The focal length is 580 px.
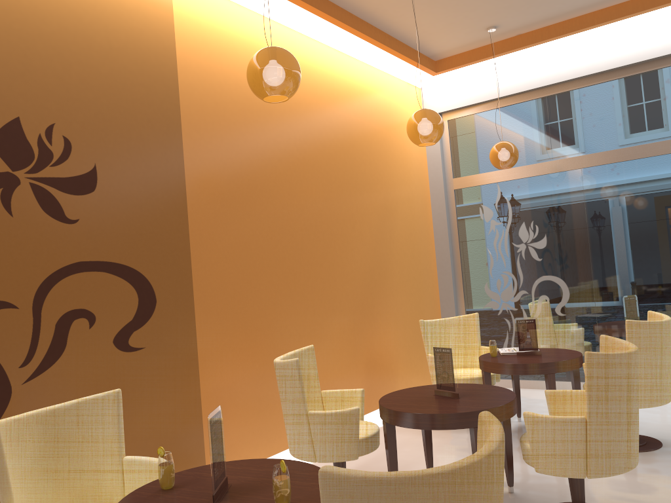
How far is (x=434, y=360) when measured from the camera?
3840 mm

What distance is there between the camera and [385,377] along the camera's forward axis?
20.5 feet

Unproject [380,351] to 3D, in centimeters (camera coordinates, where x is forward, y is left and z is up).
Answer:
(621, -48, -107)

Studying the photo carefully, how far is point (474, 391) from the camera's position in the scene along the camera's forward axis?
385 cm

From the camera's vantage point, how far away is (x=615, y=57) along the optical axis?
20.5 feet

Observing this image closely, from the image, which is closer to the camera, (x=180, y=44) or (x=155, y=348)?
(x=155, y=348)

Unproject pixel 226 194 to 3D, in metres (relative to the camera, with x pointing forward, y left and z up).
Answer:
(4.59, 0.86, 0.45)

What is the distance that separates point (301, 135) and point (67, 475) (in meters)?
3.53

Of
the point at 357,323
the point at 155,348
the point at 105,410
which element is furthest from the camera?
the point at 357,323

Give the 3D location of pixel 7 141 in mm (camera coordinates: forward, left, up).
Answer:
(3263, 1842, 616)

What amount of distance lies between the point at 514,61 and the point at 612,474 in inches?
204

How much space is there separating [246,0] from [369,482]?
14.5 feet

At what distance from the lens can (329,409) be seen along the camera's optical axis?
4.28 m

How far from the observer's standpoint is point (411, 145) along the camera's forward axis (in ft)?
23.7

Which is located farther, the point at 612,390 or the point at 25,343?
the point at 25,343

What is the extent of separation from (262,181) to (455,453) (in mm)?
2762

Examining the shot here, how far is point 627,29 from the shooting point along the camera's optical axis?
20.2 ft

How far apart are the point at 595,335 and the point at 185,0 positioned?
5.34 m

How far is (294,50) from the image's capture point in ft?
18.0

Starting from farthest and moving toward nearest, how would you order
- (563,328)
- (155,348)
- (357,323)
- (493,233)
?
(493,233)
(563,328)
(357,323)
(155,348)

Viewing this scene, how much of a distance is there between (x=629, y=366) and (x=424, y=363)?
4.01 m

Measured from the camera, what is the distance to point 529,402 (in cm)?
623

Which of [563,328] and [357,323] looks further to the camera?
[563,328]
